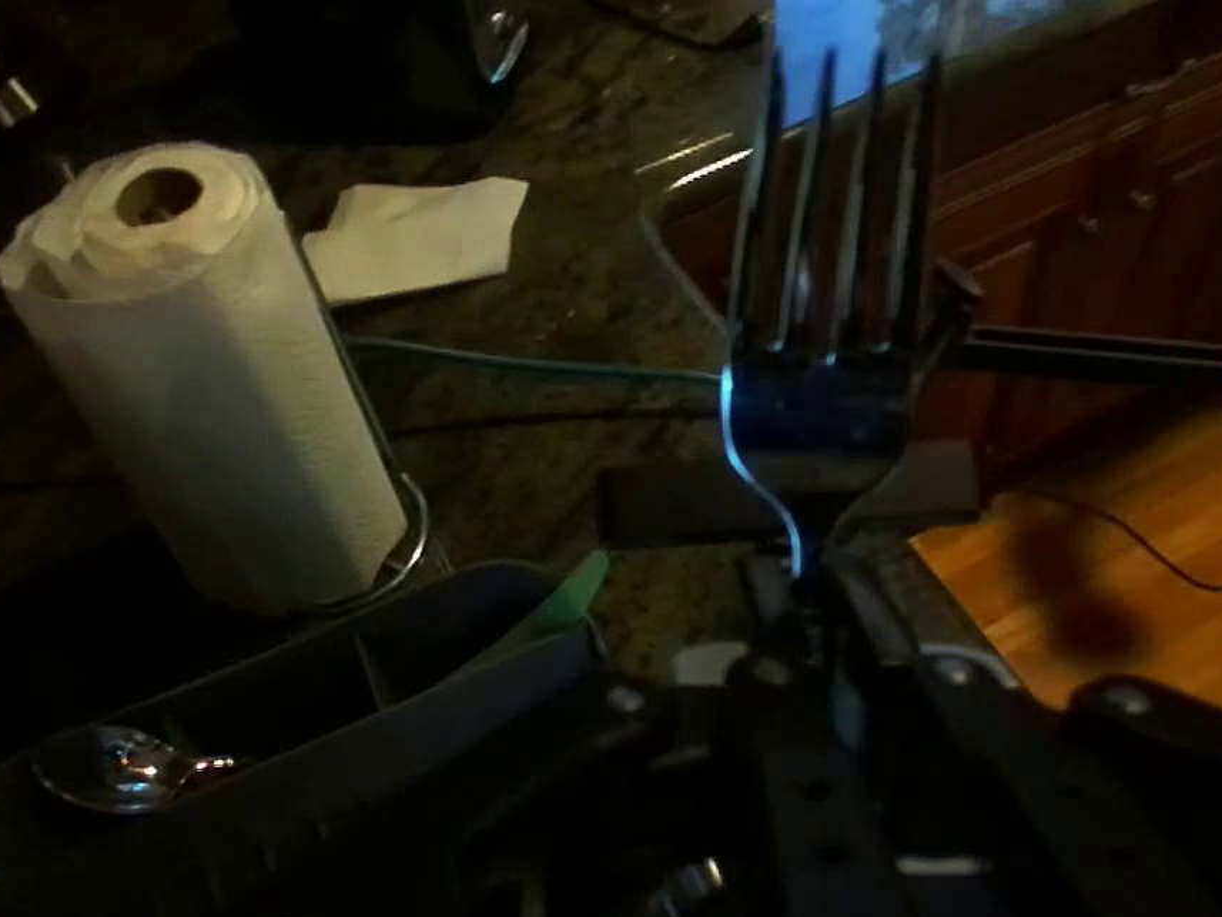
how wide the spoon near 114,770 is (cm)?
3.7 centimeters.
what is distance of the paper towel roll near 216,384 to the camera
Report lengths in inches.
20.3 inches.
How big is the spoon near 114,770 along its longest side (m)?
0.075 meters.
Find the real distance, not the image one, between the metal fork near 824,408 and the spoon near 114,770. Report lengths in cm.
41.3 centimeters.
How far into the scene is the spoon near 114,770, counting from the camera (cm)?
45.7 centimeters.
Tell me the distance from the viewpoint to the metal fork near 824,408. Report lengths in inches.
5.9 inches.
